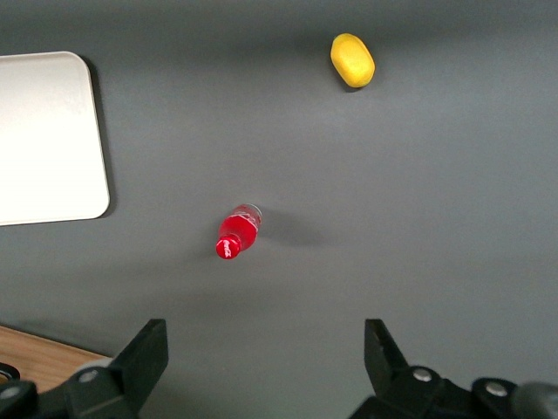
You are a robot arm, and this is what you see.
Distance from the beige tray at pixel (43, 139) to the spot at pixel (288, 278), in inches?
18.8
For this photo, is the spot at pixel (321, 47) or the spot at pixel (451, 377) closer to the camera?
spot at pixel (321, 47)
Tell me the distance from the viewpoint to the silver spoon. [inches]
Not in frame
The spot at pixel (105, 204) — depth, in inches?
22.7
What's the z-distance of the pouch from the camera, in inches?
Not visible
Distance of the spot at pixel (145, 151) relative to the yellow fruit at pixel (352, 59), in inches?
14.3
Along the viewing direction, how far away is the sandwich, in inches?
Not in view
